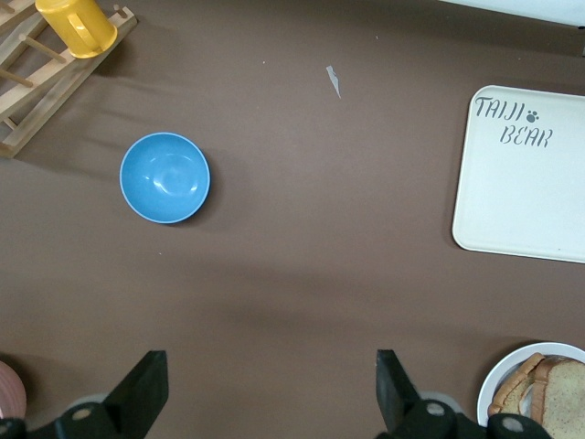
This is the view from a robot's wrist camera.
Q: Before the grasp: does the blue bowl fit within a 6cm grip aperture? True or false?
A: False
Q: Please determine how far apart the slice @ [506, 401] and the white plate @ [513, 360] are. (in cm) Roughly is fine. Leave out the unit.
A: 6
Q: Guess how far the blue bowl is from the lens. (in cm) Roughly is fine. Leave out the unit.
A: 56
